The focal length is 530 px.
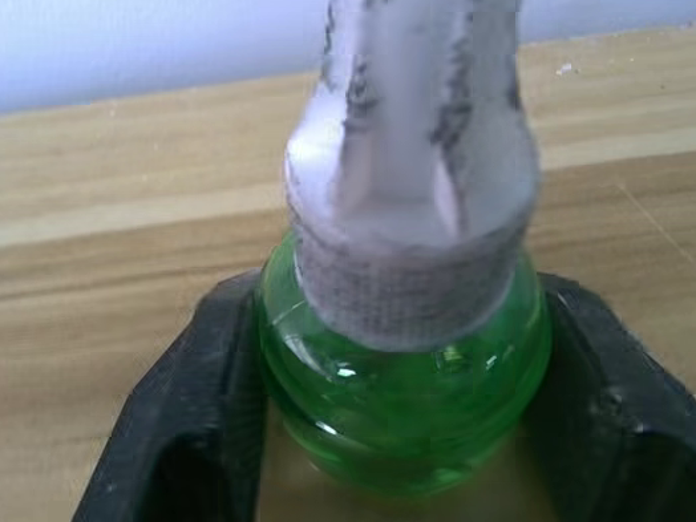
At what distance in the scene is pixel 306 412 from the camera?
7.1 cm

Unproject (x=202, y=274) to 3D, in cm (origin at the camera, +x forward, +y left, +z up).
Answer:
(11.7, 3.3, -0.3)

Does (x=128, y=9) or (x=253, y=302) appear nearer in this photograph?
(x=253, y=302)

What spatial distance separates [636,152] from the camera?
0.128 meters

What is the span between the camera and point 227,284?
0.079m

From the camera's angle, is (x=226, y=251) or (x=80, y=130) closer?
(x=226, y=251)

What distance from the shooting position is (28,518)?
8.6 cm

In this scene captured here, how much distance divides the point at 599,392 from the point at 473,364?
0.015 m

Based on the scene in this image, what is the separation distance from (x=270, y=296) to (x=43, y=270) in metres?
0.080

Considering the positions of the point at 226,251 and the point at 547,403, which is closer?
the point at 547,403

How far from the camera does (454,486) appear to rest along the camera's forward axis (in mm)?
78

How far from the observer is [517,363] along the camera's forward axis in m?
0.068

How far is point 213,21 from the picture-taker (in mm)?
174

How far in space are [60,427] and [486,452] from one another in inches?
2.98

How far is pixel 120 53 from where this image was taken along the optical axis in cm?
17.7

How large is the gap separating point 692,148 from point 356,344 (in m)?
0.111

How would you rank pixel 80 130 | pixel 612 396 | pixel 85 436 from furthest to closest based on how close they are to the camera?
pixel 80 130, pixel 85 436, pixel 612 396

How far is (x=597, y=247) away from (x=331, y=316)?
2.96 inches

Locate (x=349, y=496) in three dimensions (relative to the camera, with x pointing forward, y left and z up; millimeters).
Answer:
(83, 0, -37)

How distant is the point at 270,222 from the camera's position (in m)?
0.125

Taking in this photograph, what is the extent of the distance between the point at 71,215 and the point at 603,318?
0.125 meters

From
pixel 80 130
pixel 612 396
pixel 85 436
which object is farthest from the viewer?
pixel 80 130

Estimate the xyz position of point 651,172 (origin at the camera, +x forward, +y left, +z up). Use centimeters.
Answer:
(12.3, -7.2, 2.1)
